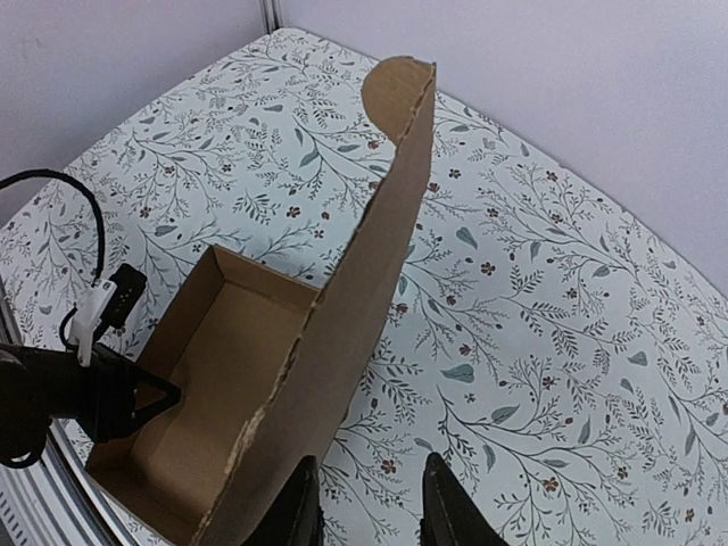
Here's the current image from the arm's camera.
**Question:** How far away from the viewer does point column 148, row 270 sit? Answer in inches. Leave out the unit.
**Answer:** 16

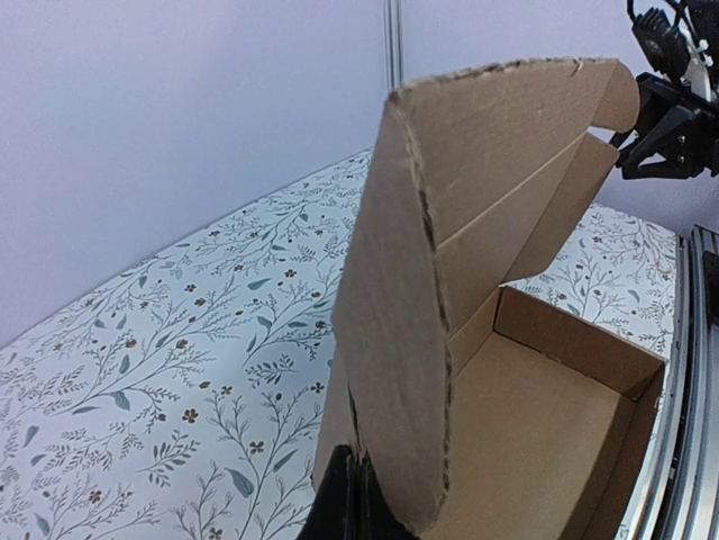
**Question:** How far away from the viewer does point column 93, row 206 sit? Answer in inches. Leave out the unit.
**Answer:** 19

